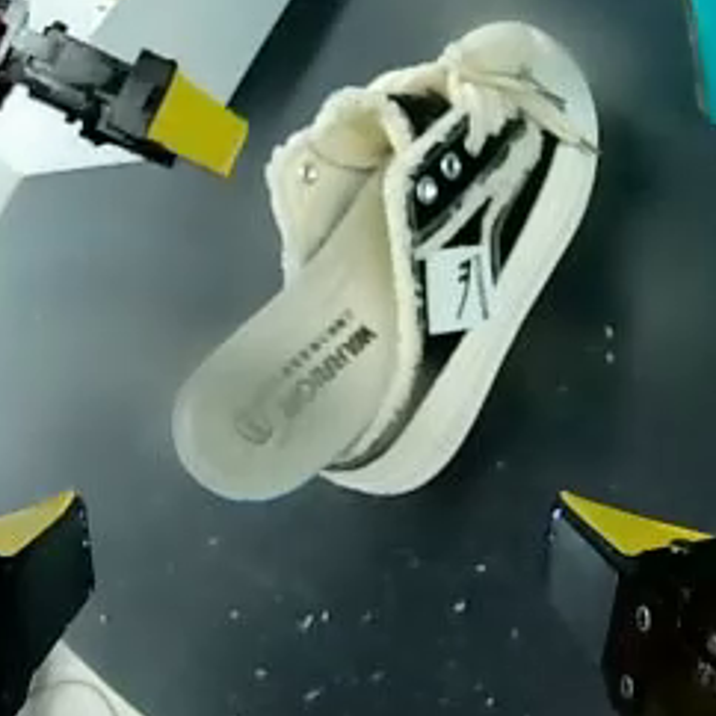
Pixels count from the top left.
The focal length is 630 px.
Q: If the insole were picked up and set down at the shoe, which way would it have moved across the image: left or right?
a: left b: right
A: b
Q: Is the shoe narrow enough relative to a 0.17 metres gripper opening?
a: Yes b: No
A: a
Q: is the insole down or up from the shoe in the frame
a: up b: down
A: b
